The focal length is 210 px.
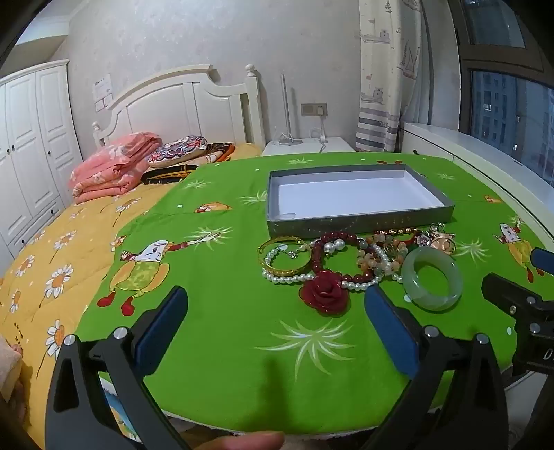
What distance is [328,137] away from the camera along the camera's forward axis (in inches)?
53.57

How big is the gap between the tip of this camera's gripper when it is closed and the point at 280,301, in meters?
0.083

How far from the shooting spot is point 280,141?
4.358ft

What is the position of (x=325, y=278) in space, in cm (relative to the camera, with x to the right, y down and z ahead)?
(4.7, 4.8, 19.6)

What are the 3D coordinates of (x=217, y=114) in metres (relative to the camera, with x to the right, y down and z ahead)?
(-0.403, -0.778, 1.280)

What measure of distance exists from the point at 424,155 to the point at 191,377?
0.751 m

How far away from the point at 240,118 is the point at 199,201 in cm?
112.6

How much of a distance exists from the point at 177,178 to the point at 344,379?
1112 millimetres

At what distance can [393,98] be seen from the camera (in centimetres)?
72.3

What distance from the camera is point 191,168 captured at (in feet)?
3.247

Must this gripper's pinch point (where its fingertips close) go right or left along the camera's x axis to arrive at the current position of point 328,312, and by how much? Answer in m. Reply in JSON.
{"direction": "right", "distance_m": 0.048}

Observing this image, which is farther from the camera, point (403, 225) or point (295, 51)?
point (295, 51)

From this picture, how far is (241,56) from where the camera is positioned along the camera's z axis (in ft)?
3.508

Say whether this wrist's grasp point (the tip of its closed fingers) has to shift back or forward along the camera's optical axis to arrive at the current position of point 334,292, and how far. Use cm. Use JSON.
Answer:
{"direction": "forward", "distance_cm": 5.2}

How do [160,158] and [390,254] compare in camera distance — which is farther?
[160,158]

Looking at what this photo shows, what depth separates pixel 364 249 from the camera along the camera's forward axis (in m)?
0.241

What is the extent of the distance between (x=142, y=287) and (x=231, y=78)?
1.435 metres

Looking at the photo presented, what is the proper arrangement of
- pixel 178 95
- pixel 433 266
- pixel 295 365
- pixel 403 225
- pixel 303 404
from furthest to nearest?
pixel 178 95, pixel 403 225, pixel 433 266, pixel 295 365, pixel 303 404

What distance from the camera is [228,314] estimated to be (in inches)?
7.75

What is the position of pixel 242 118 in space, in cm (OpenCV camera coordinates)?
(-22.7, -73.2, 129.1)

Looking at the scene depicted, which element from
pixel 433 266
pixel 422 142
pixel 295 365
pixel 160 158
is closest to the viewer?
pixel 295 365

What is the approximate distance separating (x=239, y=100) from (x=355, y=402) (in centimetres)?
150.0

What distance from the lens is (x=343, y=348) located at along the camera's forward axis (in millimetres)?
153

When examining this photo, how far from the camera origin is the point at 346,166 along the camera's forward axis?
0.388 meters

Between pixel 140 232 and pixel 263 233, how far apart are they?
0.237 m

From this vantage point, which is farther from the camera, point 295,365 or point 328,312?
point 328,312

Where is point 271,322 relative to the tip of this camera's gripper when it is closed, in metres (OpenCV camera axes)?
(-0.004, 0.053, 0.055)
